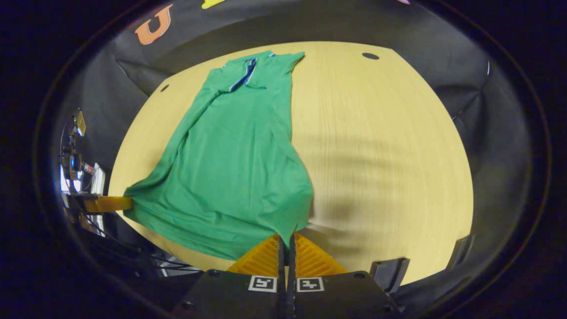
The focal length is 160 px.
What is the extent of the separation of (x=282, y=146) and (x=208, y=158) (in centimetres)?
13.2

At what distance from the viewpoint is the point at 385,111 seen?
23.5 centimetres

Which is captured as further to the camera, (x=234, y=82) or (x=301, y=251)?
(x=234, y=82)

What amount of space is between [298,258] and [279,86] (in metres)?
0.333

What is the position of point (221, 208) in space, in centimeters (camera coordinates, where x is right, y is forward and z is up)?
(-9.2, 21.1, -8.0)

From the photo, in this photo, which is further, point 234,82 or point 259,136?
point 234,82

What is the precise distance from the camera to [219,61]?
0.477m

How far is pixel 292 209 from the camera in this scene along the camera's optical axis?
7.01 inches

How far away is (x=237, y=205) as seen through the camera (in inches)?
8.23

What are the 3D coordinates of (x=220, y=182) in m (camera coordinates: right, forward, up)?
(-0.097, 0.229, -0.040)

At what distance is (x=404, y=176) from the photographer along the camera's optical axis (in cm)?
18.2

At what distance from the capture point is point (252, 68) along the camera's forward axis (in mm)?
358

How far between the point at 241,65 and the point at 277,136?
0.326 m

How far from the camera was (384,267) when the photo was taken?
4.88 inches

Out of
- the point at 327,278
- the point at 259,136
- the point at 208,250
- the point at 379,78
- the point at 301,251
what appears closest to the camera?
the point at 327,278

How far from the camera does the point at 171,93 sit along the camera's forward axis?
0.452 metres

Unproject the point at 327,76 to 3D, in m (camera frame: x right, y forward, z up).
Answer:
(0.096, 0.303, 0.215)

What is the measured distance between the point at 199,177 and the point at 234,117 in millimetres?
142

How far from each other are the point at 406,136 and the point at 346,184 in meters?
0.152

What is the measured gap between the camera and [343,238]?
0.168 meters

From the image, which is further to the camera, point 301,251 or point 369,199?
point 369,199

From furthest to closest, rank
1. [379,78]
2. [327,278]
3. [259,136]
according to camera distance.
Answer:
[379,78], [259,136], [327,278]

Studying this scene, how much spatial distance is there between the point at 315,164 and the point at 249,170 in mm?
96
